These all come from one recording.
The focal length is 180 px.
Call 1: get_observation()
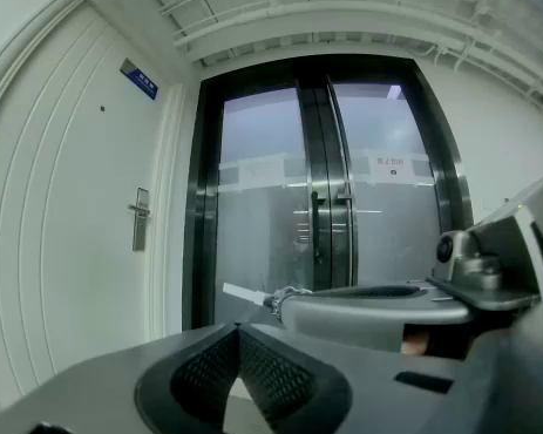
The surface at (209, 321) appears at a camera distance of 1062mm.
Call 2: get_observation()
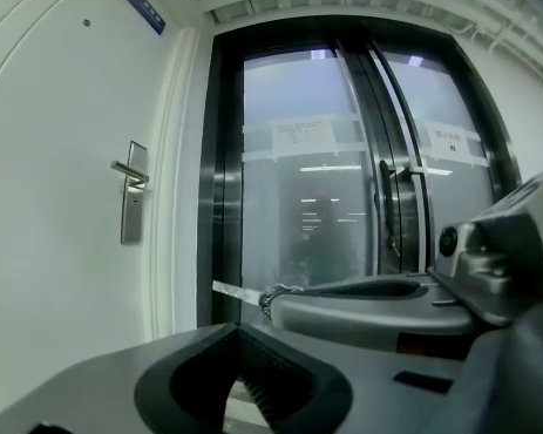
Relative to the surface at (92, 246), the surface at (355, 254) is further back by 481mm.
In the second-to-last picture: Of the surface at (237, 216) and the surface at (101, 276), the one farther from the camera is the surface at (237, 216).
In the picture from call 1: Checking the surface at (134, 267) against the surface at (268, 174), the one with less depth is the surface at (134, 267).
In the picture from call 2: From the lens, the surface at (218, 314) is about 772mm away.
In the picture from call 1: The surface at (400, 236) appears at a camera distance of 974mm.
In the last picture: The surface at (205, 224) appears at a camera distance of 773mm.
